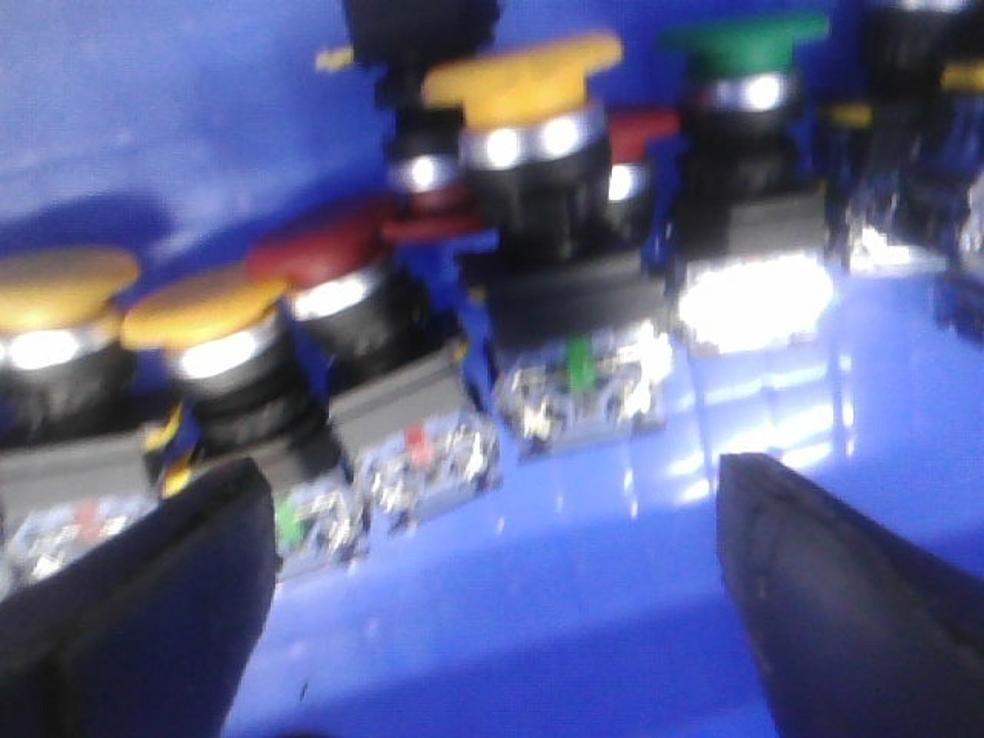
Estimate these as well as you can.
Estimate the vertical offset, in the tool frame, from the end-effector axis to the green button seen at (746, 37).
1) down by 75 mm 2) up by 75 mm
2
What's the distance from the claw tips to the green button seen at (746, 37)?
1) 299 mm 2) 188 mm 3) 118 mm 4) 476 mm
3
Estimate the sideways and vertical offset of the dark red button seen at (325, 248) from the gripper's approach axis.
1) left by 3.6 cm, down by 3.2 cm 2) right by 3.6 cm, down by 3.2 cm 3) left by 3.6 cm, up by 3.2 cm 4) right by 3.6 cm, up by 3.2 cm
3
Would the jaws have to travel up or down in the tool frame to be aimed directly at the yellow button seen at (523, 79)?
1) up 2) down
1
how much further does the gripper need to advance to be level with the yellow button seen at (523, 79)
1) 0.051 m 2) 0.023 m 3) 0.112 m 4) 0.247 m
1
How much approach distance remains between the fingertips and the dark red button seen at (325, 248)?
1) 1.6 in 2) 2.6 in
2
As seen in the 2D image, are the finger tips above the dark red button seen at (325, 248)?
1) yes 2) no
2
